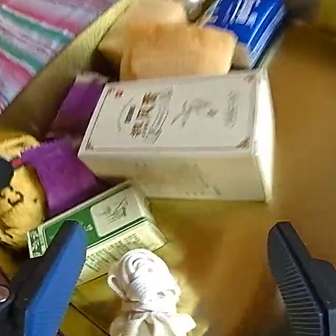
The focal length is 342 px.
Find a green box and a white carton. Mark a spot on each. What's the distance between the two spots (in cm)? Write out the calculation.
Green box: at (101, 220), depth ≈ 16.7 cm
White carton: at (184, 134), depth ≈ 15.8 cm
Gap in the image plane ≈ 6.0 cm
Depth gap = 16.7 − 15.8 = 0.9 cm
Straight-line distance = √(gap in the image plane² + depth gap²) = √(6.0² + 0.9²) = 6.1 cm
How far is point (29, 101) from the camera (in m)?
0.23
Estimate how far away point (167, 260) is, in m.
0.18
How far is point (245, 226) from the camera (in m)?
0.18
